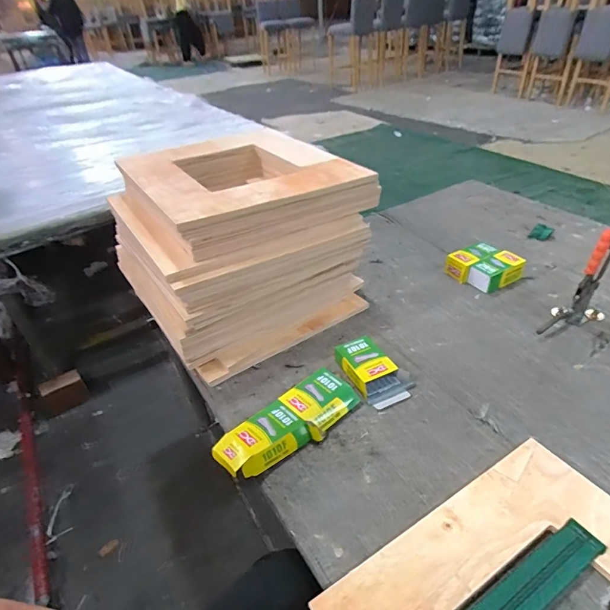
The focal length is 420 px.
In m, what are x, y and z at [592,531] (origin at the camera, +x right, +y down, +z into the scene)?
(0.375, 0.295, 0.529)

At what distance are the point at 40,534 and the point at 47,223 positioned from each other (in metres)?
0.857

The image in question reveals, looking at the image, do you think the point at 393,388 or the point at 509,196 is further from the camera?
the point at 509,196

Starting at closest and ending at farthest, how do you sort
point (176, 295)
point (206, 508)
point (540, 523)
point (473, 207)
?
1. point (540, 523)
2. point (176, 295)
3. point (206, 508)
4. point (473, 207)

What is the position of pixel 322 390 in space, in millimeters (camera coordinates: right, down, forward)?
(32, 154, 744)

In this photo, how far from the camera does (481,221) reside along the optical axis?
1.276 metres

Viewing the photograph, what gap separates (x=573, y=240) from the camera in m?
1.142

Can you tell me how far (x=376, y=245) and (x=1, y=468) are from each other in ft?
4.473

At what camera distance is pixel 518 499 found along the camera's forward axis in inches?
22.45

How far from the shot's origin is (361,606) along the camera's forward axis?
18.88 inches

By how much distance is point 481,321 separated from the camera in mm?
906

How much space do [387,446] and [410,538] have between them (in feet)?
0.504

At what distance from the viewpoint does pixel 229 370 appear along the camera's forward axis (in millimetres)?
806

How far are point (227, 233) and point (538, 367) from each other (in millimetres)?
630

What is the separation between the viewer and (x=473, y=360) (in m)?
0.812

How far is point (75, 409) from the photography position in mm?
1482

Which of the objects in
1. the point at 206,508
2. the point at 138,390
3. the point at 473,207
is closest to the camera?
the point at 206,508

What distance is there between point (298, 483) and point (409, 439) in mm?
196

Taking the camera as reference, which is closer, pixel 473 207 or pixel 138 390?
pixel 473 207

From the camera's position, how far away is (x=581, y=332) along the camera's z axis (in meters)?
0.855

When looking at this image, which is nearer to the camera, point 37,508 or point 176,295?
point 176,295

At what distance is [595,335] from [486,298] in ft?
0.737

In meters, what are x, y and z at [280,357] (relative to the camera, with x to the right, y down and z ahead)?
(-0.049, 0.107, 0.853)
